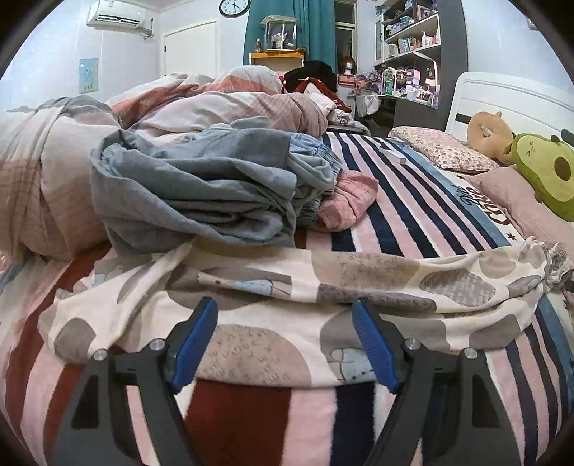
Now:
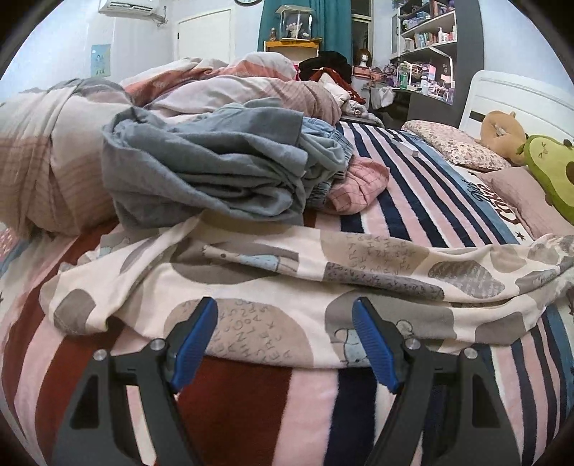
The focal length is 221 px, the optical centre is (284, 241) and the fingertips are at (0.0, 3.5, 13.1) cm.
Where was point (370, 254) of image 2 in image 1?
[361, 272]
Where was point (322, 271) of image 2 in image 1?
[315, 293]
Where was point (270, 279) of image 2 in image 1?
[265, 303]
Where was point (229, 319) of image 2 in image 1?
[228, 345]
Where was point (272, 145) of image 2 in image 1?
[261, 170]
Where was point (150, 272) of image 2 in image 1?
[147, 300]
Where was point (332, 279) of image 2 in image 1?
[325, 300]
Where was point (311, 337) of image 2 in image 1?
[308, 357]
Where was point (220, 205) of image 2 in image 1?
[211, 232]
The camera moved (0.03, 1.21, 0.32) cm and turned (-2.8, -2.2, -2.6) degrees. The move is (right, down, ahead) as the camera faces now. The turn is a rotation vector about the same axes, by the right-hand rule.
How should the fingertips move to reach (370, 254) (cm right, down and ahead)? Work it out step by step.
In image 1: (361, 272)
Lens distortion: too large to triangulate
Depth ~ 19.9 cm
Right of the camera ~ 8.2 cm
Down from the camera ~ 1.2 cm
Offset = (right, down, depth) - fingertips = (8.2, 1.2, 19.9) - (0.0, 3.5, 13.1) = (8.2, -2.3, 6.8) cm
Between the fingers? no
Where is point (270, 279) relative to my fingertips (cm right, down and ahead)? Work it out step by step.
In image 1: (265, 303)
Lens distortion: too large to triangulate
Depth ~ 18.6 cm
Right of the camera = (x - centre x) * depth / focal length = (270 - 284) * 18.6 / 221 = -1.2 cm
Down from the camera = (y - centre y) * depth / focal length = (279 - 241) * 18.6 / 221 = 3.2 cm
Offset = (right, down, depth) - fingertips = (-1.2, 3.2, 18.6) - (0.0, 3.5, 13.1) = (-1.2, -0.3, 5.5) cm
Between the fingers? no
